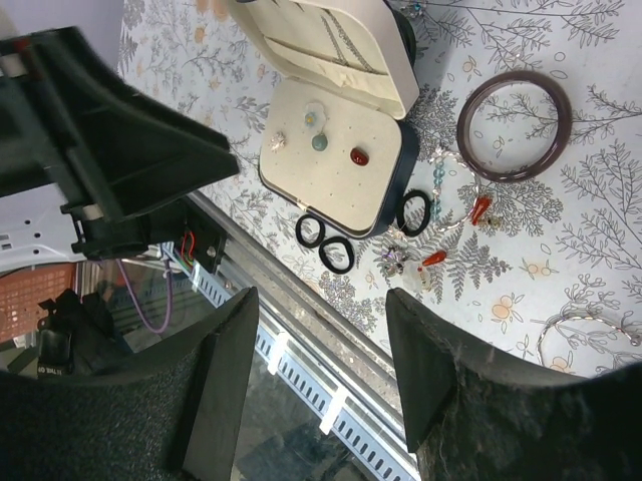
Prompt: I need to center on the red bead near (359, 157). Shift left or right?
Response: right

Prompt: Would the tool's pointing direction hit within 1.4 inches of the green bead near (319, 140)?
Response: no

Prompt: Still short of the red bead near (359, 157) after the jaws advance 5 inches straight ahead?
Response: yes

